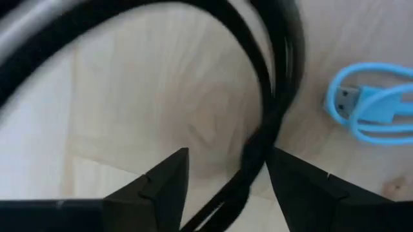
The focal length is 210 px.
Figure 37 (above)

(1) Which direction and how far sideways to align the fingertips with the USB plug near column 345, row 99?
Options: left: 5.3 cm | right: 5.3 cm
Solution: right: 5.3 cm
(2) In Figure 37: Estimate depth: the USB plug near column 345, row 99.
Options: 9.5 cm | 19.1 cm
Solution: 9.5 cm
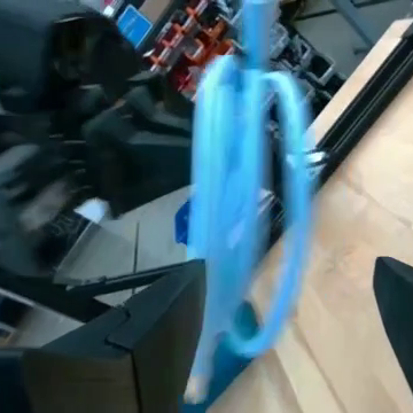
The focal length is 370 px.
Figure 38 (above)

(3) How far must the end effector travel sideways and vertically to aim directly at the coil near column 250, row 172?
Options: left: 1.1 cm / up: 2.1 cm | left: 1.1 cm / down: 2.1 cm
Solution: left: 1.1 cm / up: 2.1 cm
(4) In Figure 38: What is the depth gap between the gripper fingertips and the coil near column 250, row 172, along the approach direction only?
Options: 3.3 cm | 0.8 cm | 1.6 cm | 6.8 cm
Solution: 3.3 cm
